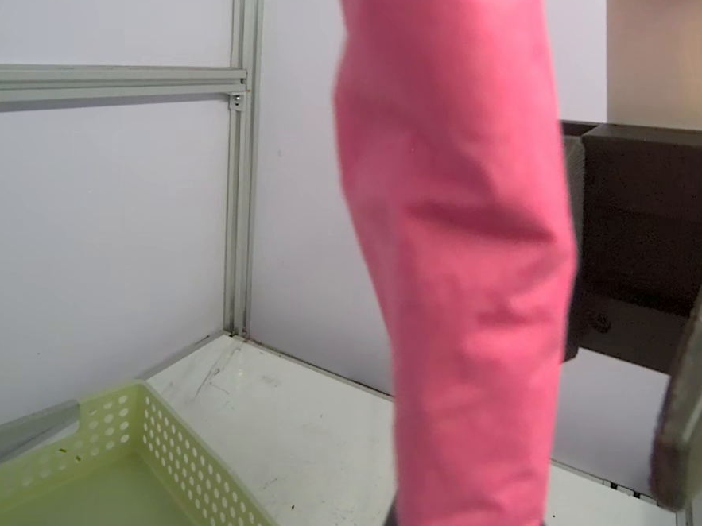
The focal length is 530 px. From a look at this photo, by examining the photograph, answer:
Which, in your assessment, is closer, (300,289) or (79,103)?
(79,103)

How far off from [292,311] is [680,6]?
0.842 metres

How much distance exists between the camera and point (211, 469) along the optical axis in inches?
23.27

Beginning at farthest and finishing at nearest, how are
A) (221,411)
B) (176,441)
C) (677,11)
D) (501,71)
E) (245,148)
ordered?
(245,148), (221,411), (176,441), (677,11), (501,71)

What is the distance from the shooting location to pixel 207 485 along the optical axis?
0.601 metres

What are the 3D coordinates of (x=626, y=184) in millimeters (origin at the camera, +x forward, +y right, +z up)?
(144, 81, 21)

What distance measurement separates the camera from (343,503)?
0.654 meters

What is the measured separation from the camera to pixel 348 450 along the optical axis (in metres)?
0.728

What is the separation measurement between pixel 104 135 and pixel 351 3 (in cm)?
72.0

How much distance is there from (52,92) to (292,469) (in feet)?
1.541

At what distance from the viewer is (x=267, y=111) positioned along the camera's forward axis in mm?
848

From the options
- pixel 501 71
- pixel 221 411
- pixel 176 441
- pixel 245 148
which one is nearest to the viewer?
pixel 501 71

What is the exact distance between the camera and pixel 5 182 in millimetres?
636

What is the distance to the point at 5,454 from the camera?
618 millimetres

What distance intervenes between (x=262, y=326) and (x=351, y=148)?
93.9 cm

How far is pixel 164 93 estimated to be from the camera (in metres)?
0.737

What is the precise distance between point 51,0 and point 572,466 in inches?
32.59

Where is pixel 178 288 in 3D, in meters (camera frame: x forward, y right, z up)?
(0.887, -0.244, -0.027)

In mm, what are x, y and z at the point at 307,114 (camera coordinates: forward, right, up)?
(813, -59, 211)

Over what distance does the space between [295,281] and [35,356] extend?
0.335m

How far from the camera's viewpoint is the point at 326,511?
0.642m

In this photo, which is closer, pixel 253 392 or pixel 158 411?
pixel 158 411

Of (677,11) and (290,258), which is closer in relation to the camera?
(677,11)
